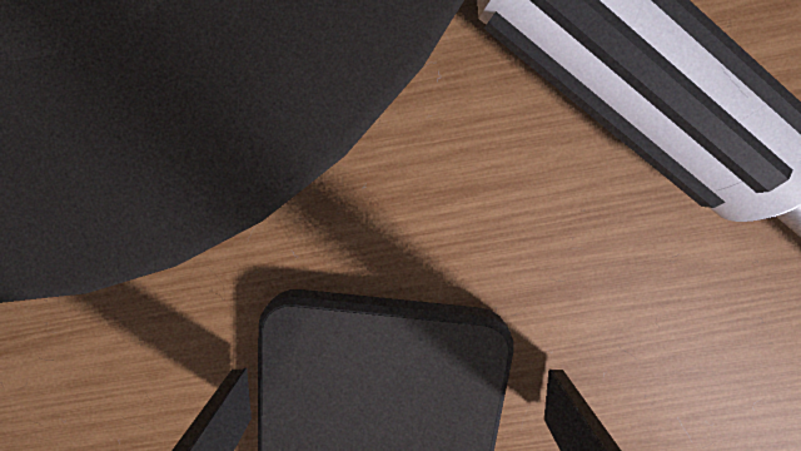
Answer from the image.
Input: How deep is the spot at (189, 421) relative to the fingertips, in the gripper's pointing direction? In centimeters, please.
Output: 0.6 cm
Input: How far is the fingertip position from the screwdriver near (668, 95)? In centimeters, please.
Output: 9.7 cm
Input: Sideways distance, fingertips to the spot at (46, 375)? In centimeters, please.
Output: left 10.8 cm
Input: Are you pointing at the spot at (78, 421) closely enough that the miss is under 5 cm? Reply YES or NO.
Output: NO
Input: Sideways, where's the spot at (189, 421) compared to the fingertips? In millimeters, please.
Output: left 66 mm
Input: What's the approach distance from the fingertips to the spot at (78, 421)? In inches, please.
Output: 0.3 in
